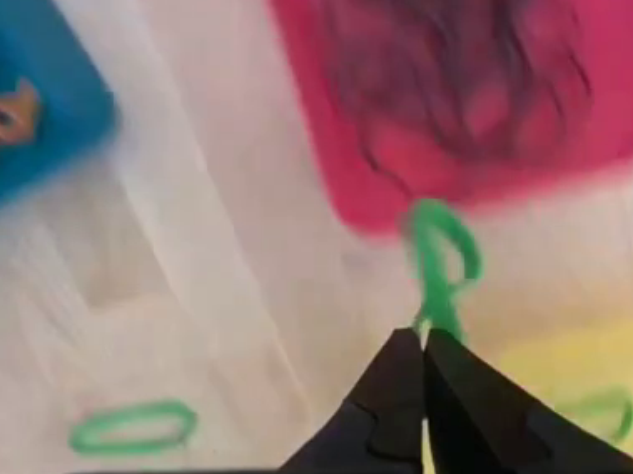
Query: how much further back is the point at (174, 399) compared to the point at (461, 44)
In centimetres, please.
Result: 7.6 centimetres
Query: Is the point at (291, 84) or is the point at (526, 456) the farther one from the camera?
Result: the point at (291, 84)
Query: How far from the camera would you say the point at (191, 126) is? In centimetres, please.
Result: 27.5 centimetres
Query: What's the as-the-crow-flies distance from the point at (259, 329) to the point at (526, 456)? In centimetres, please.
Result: 25.1 centimetres
